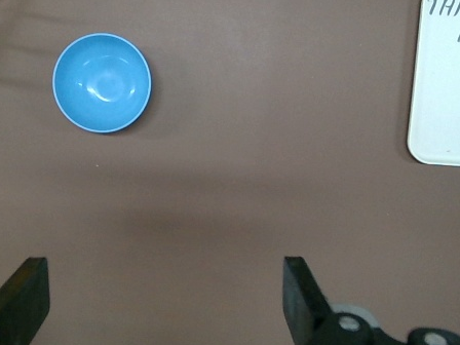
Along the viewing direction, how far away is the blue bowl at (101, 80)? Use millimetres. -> 577 millimetres
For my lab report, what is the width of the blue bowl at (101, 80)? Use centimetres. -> 13.5 centimetres
